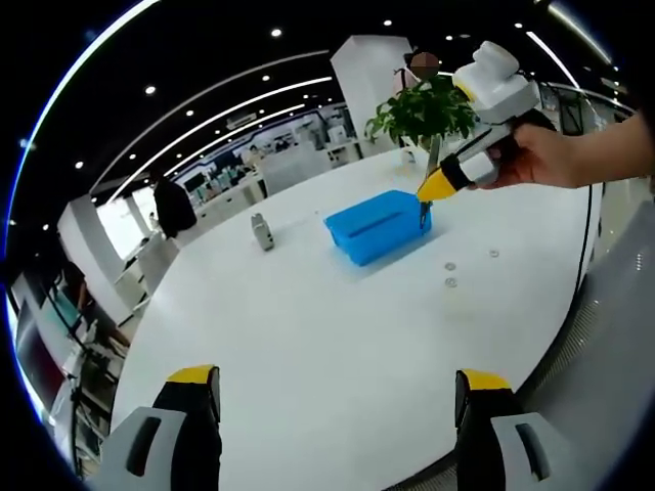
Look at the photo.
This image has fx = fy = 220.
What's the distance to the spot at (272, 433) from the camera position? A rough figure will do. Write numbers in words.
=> Sixteen centimetres.
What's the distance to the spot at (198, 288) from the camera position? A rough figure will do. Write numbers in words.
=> Forty-eight centimetres.
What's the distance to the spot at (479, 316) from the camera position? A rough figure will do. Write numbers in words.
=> Twenty centimetres.
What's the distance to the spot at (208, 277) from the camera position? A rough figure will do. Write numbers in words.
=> Fifty-one centimetres.
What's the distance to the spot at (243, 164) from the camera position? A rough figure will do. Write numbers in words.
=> Four hundred thirty-four centimetres.
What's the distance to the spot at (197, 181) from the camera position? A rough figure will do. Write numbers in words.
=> Four hundred nine centimetres.
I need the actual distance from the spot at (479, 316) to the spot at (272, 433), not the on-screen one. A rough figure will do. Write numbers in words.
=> Twenty-five centimetres.
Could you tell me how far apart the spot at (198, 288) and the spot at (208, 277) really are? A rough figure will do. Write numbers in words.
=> Four centimetres.
